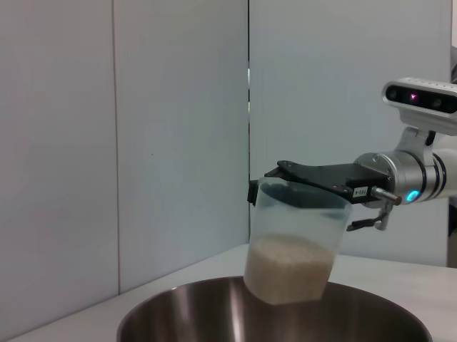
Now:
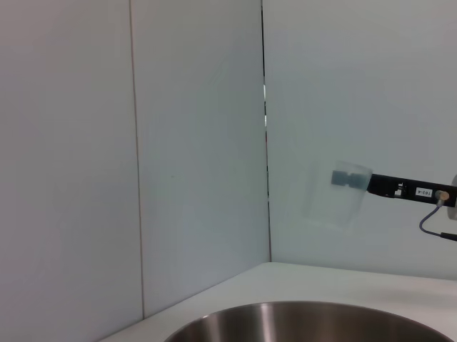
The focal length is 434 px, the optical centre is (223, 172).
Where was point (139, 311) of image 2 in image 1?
[115, 286]
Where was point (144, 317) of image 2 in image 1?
[120, 292]
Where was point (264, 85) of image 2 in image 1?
[248, 68]
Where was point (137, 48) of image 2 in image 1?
[117, 23]
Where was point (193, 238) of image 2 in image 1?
[171, 217]
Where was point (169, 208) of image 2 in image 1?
[148, 186]
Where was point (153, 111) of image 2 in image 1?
[133, 89]
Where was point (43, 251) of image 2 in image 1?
[17, 224]
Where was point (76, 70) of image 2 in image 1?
[53, 43]
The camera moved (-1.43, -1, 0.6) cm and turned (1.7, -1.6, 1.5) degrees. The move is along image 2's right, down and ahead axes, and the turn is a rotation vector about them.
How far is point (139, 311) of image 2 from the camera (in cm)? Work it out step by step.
Same point in image 1: (115, 286)
Lens distortion: small
Without the rotation = (115, 286) rotated by (-1.7, 1.6, -1.5) degrees = (130, 302)
Shift in x = 130 − 139 = -9 px, too small to triangulate
Estimated depth ≈ 63.8 cm
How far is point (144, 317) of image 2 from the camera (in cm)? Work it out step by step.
Same point in image 1: (120, 292)
Lens distortion: small
Without the rotation = (120, 292) rotated by (-1.7, 1.6, -1.5) degrees = (135, 308)
Shift in x = 135 − 144 = -9 px, too small to triangulate
Estimated depth ≈ 64.5 cm
